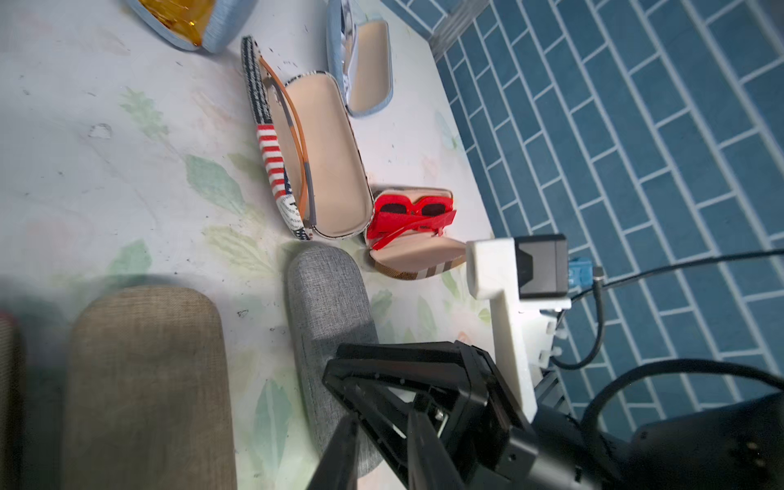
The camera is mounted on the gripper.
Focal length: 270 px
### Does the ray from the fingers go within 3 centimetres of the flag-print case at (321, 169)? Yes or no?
No

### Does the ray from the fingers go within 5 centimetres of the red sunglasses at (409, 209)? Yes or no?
Yes

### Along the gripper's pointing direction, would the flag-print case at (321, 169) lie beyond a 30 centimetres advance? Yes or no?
No

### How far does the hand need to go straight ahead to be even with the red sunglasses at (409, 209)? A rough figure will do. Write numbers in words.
Twenty-three centimetres

